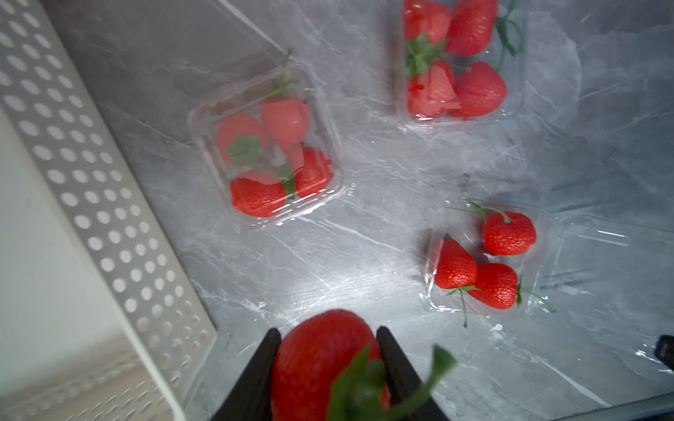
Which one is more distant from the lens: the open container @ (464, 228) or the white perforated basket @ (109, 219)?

open container

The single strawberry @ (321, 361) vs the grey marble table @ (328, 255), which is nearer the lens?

single strawberry

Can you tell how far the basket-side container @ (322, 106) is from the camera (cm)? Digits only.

21.2

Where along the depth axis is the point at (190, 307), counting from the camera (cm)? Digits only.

20.3

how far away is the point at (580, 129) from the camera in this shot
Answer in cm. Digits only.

22.6

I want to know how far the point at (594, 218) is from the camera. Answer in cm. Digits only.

23.8

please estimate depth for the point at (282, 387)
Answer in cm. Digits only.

6.7

